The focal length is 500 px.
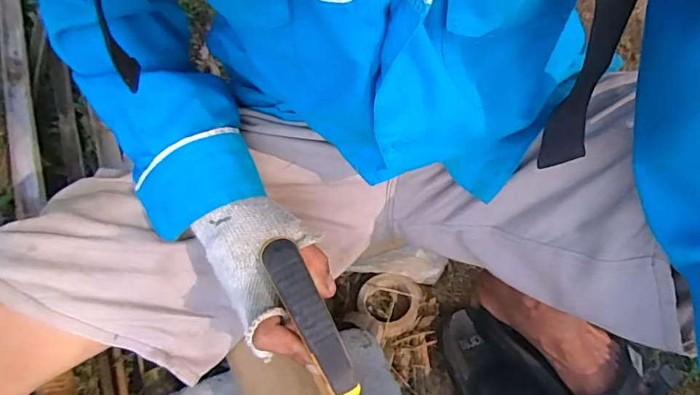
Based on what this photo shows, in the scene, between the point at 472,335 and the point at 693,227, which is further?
the point at 472,335

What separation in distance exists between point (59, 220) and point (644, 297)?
1.542ft

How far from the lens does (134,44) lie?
1.289 ft

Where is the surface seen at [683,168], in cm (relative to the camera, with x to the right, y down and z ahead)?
(18.8, -1.6, 28.2)

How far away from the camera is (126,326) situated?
42.1 cm

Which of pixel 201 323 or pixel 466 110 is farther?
pixel 201 323

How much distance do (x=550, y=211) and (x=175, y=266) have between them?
32.5cm

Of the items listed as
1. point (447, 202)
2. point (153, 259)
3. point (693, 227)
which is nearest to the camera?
point (693, 227)

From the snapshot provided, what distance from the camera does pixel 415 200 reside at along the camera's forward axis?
1.553 ft

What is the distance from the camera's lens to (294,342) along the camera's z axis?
349 millimetres

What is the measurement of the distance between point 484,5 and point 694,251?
0.196m

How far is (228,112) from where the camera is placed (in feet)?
1.350

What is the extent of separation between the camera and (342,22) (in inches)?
8.75

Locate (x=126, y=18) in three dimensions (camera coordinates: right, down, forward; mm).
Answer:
(-173, -139, 389)

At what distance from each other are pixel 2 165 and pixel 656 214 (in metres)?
0.900

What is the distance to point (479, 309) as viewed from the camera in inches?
26.23

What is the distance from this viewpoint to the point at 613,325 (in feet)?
1.301

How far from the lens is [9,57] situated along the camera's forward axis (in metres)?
0.864

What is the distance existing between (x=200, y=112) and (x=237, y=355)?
0.246 m

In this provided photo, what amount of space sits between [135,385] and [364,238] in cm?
37.2

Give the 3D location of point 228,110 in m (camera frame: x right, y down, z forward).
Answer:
(-0.100, -0.072, 0.412)

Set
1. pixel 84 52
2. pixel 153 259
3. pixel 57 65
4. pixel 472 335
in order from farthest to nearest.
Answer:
pixel 57 65
pixel 472 335
pixel 153 259
pixel 84 52

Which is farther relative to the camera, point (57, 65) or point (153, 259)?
point (57, 65)
